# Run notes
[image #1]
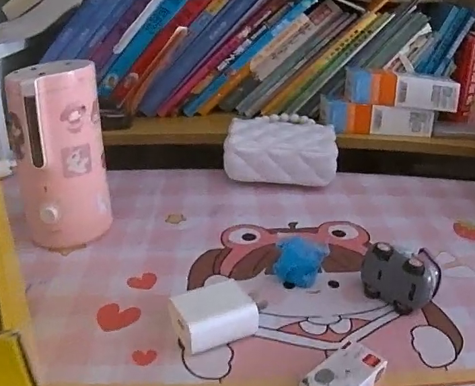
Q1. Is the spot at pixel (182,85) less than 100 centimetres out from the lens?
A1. yep

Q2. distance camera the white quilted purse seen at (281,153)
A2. 54 centimetres

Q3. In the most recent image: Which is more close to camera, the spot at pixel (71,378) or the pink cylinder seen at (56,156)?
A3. the spot at pixel (71,378)

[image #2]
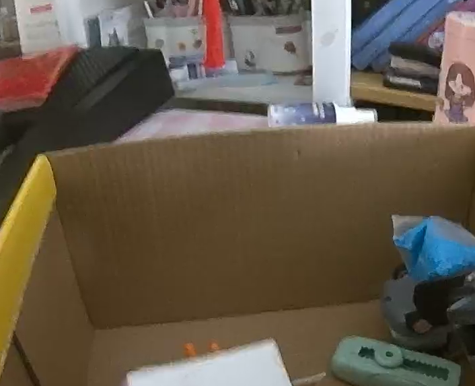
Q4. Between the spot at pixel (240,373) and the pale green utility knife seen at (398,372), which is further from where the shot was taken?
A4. the pale green utility knife seen at (398,372)

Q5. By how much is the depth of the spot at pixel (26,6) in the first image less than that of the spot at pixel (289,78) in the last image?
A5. 12 centimetres

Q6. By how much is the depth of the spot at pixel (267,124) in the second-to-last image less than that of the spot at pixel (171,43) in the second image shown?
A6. 18 centimetres

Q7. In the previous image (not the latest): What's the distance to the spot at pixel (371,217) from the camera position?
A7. 51 centimetres

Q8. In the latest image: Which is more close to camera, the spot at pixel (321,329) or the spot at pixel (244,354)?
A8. the spot at pixel (244,354)

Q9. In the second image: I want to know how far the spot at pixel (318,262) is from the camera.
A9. 28 centimetres

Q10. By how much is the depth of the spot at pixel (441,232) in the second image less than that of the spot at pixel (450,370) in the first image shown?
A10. 11 centimetres

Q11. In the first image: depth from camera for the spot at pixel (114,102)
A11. 67 centimetres

